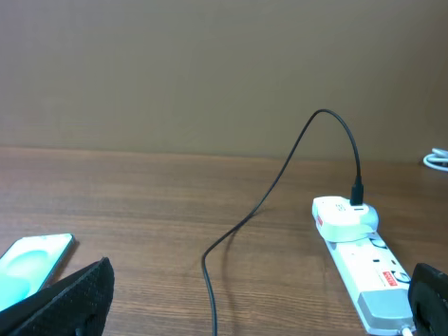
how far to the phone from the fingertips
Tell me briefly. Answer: About 0.360 m.
